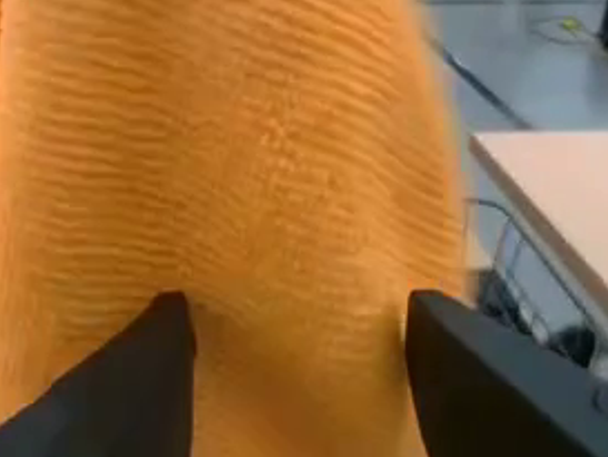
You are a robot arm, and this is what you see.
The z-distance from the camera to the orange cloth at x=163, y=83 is 99 millimeters.
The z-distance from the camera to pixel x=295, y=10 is 99 millimeters.
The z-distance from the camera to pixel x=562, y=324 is 644 millimeters.
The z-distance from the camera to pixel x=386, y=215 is 109 millimeters.
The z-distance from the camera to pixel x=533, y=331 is 631 millimeters.
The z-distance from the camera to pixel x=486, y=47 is 4073 millimeters.
